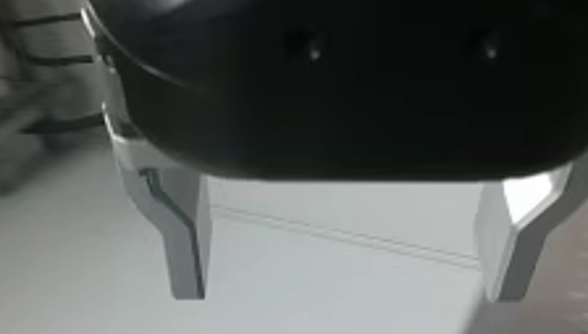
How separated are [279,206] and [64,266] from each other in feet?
1.59

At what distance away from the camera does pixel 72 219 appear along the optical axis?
1872mm

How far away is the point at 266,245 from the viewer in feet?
5.55

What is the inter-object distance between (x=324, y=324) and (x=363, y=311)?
8.1 cm

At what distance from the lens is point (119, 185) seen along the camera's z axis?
1.99 metres

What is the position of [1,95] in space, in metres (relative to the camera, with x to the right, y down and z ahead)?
(-0.736, -0.177, 2.029)

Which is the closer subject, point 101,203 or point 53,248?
point 53,248

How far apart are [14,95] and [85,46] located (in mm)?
217

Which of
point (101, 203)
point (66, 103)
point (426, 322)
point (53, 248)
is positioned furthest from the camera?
point (66, 103)

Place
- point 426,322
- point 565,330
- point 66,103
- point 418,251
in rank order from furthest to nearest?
point 66,103
point 418,251
point 426,322
point 565,330

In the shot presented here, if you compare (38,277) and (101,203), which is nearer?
(38,277)

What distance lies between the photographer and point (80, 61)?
2063 mm

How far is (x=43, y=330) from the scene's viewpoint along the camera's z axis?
1.54 meters

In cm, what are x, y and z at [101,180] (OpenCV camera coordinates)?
(-48.7, 3.3, 201.3)

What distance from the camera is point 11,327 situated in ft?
5.11

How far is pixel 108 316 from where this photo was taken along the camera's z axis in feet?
5.08

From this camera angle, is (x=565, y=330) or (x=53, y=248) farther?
(x=53, y=248)

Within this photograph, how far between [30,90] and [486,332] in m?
1.80

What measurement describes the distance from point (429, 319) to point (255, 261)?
0.39m

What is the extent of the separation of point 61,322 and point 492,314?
127.6 cm

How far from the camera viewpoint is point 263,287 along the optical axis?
1.58 meters

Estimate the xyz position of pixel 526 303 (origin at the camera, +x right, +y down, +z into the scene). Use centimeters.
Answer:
(12.9, 7.6, 43.9)

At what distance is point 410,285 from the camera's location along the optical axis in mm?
1540
